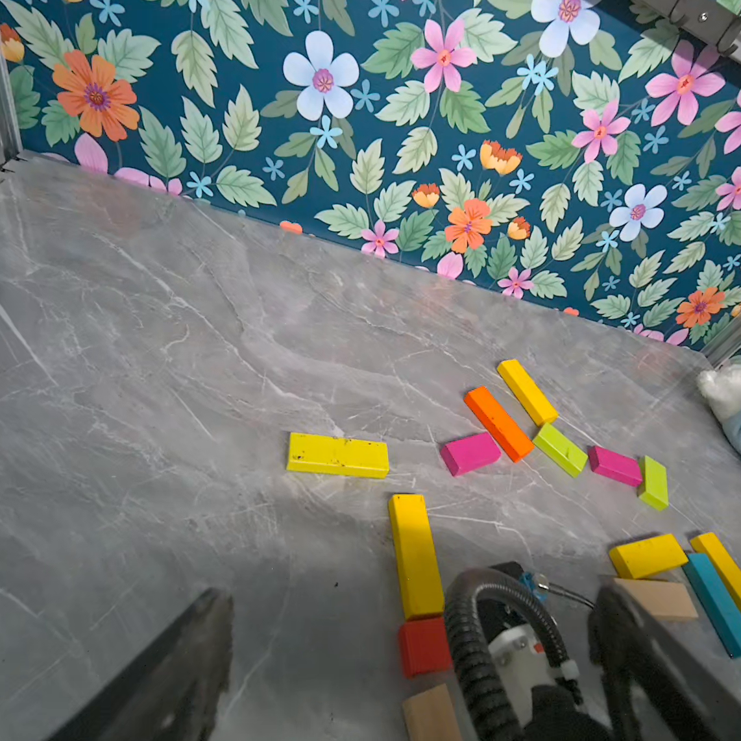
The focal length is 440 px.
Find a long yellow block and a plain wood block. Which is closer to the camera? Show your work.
Long yellow block: pixel (514, 372), depth ≈ 55.7 cm
Plain wood block: pixel (419, 708), depth ≈ 28.2 cm
Comparison: 28.2 < 55.7
Closer to the camera: plain wood block
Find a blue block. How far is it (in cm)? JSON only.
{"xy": [739, 640], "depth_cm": 41.2}
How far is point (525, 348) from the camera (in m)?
0.632
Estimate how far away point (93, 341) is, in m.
0.381
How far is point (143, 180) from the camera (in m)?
0.575
